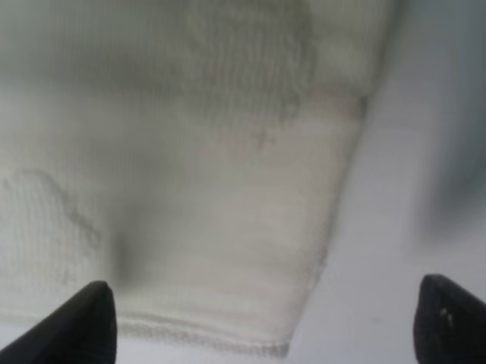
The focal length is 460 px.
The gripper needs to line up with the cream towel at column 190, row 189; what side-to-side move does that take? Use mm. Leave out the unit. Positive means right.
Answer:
-18
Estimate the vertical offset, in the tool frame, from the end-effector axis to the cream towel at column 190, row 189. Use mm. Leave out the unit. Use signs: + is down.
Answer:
-29
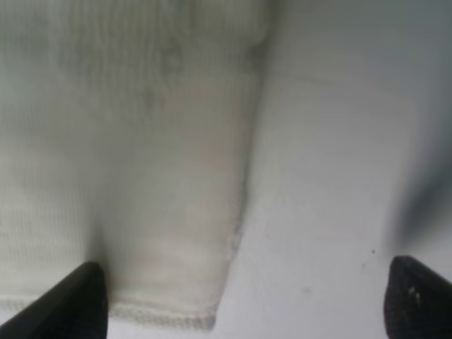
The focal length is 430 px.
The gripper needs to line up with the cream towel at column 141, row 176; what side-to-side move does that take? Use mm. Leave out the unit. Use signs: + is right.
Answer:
-26
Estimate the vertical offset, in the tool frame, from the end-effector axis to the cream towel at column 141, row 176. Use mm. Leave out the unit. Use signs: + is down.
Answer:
-32
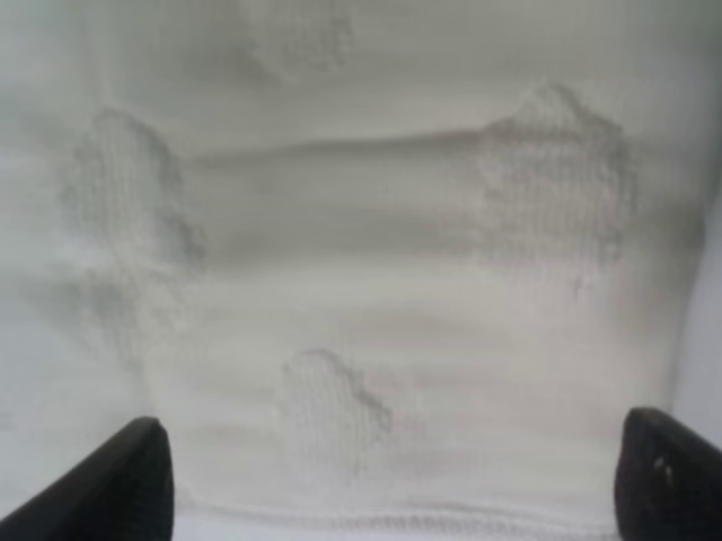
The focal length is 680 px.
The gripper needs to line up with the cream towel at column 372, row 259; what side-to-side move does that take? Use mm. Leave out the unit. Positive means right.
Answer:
-2
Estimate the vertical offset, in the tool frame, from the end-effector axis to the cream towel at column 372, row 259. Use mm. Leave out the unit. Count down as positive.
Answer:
-24
